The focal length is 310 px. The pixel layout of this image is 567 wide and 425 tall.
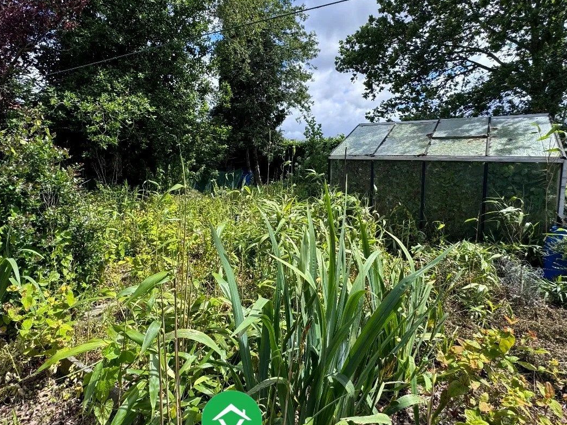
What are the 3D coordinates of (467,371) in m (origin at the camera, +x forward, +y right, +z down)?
(1.27, 0.70, 0.59)

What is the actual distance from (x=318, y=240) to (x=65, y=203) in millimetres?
1853

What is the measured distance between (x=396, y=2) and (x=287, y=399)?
11043 mm

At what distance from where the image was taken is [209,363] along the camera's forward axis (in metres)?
1.25

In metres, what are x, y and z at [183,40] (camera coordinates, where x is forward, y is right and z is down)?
(6.75, -2.31, -3.98)

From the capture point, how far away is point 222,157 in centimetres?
894

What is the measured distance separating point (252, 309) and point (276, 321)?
0.09 metres

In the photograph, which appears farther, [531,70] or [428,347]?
[531,70]

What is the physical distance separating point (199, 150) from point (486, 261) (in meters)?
6.82

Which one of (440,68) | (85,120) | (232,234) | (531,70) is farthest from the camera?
(440,68)

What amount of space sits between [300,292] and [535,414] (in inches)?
51.1

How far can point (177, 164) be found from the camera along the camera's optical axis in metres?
7.41

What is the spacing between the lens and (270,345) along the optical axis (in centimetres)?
107

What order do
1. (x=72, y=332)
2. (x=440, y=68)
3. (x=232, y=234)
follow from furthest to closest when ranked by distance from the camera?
(x=440, y=68) → (x=232, y=234) → (x=72, y=332)

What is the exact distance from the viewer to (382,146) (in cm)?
536

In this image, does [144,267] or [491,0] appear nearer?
[144,267]

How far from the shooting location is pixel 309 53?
1087cm

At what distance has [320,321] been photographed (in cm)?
113

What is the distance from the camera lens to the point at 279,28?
380 inches

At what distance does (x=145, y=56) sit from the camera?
6.54 meters

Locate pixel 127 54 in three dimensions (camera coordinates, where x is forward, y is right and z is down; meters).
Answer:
(6.02, -3.20, -3.26)

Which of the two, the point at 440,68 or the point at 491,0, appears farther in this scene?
the point at 440,68

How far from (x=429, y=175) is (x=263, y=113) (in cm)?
710
